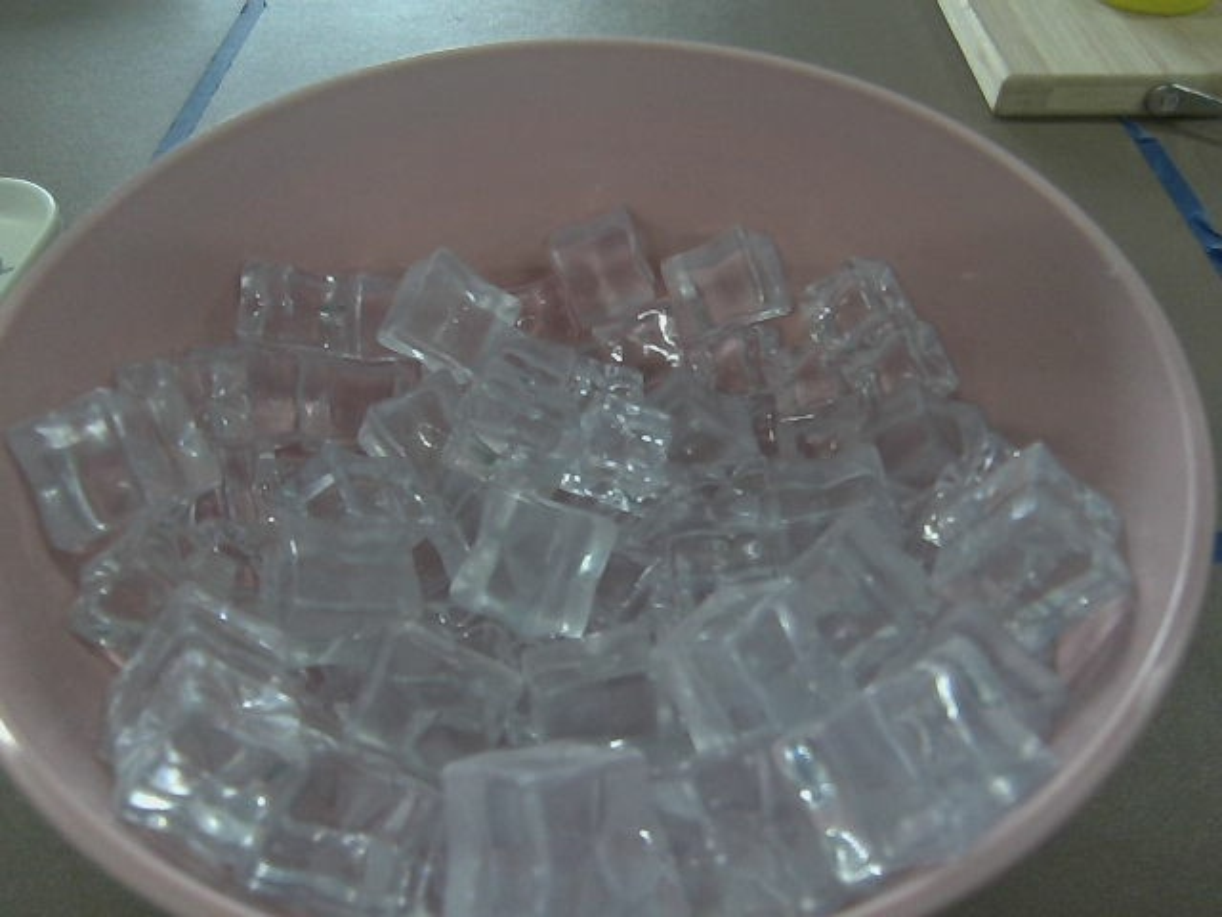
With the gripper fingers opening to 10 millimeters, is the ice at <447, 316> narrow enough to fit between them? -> Nope
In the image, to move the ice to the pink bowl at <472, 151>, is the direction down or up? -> Up
